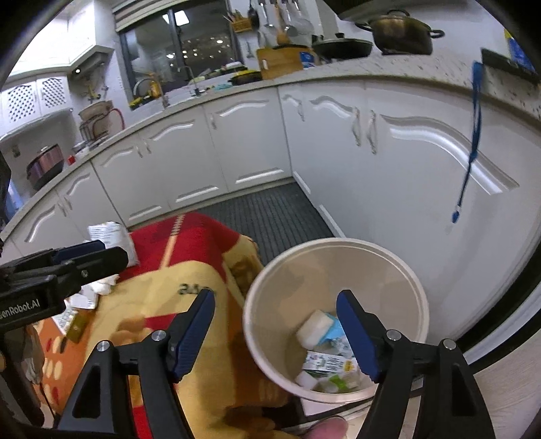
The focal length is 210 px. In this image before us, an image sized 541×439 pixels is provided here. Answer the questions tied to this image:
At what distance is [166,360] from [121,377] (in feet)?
0.08

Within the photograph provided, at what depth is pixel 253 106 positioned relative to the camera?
3.565ft

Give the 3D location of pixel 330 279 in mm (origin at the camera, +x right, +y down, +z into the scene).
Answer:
(119, 81, 407)

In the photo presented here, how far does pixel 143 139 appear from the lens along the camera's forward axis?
1.05 metres

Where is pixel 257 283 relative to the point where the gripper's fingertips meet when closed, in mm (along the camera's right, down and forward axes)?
(-23, 31, 186)

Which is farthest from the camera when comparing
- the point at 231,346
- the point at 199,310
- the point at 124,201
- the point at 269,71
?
the point at 124,201

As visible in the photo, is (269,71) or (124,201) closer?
(269,71)

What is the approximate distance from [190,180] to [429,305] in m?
1.44

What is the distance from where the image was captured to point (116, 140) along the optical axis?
975 mm

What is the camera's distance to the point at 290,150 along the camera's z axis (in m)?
1.28

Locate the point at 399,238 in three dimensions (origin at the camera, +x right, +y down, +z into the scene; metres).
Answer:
(0.302, -0.002, 0.428)

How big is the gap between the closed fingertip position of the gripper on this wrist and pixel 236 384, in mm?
162

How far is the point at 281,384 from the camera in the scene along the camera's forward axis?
19.7 cm

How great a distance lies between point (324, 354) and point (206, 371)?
0.31 meters

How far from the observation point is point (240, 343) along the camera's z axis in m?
0.27

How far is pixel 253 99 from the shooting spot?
1059 millimetres

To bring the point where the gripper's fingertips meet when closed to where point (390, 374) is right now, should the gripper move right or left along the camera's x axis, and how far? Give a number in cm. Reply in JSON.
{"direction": "right", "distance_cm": 3.9}

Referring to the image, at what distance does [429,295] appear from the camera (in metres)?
0.34

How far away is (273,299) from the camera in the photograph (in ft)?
1.15

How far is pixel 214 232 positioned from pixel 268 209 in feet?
3.02

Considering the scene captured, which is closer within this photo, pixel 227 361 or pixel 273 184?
pixel 227 361

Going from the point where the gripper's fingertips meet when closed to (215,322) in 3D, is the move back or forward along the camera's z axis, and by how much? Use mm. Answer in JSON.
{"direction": "forward", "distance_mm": 103}

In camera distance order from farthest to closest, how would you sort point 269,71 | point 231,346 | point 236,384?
point 269,71, point 231,346, point 236,384

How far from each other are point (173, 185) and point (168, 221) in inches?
43.27

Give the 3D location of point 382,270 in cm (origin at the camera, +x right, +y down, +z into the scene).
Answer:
(19.2, 5.4, 32.2)

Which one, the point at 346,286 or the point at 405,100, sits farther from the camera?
the point at 346,286

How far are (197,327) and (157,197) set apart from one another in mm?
1524
